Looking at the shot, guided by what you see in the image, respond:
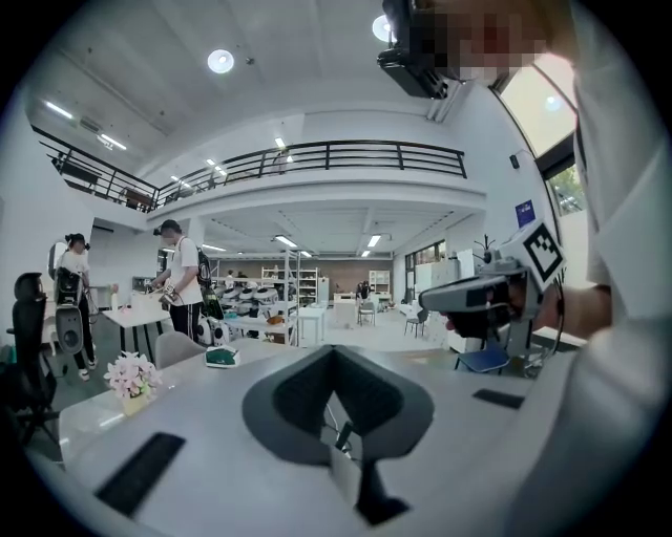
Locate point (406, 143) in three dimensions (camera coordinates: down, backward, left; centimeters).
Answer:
(-236.2, -237.2, -136.9)

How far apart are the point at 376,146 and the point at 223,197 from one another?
2980mm

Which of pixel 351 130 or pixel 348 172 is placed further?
pixel 351 130

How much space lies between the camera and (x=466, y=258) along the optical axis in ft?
7.45

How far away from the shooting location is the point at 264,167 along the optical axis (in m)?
2.61

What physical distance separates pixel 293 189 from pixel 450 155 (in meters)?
3.12

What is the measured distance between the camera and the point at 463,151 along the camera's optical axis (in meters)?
2.25

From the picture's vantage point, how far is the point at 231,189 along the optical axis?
7.604 feet

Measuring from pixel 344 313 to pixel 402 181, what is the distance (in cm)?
373.3

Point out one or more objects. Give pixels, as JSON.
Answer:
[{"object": "flowers", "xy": [130, 372]}]

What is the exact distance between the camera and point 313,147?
2.56m

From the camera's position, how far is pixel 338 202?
2.33 metres

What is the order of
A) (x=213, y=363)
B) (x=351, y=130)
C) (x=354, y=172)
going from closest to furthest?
(x=213, y=363)
(x=354, y=172)
(x=351, y=130)

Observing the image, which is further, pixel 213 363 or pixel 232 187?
pixel 232 187

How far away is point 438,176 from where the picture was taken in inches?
80.39

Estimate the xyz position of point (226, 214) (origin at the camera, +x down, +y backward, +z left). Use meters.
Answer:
(-1.016, -2.579, 2.050)

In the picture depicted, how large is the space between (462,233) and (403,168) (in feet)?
5.91

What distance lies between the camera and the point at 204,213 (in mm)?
2455
